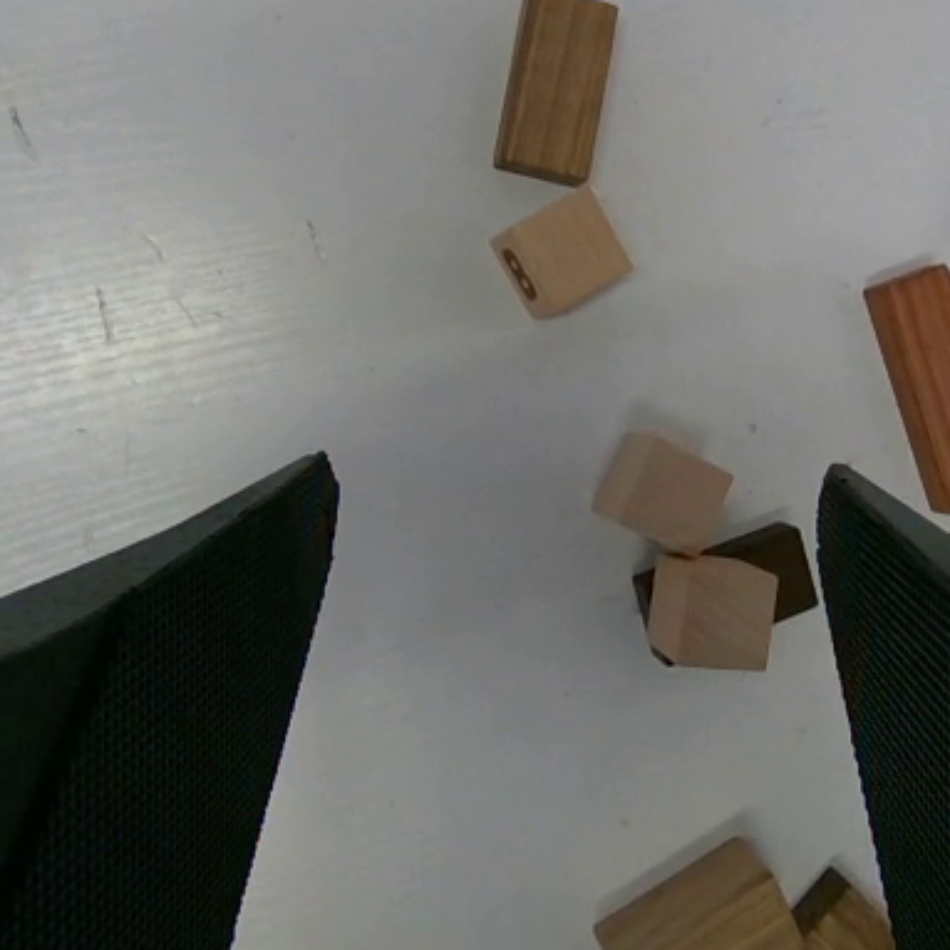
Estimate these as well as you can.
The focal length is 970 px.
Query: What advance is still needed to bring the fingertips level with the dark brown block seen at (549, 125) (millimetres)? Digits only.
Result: 174
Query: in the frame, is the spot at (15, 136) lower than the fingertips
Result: no
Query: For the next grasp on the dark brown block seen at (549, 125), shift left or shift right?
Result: left
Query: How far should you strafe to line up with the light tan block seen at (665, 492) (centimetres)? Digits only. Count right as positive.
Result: 2.3
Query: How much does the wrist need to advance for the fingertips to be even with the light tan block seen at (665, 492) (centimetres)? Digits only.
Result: 8.1
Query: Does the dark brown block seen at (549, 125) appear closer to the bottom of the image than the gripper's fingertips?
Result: no
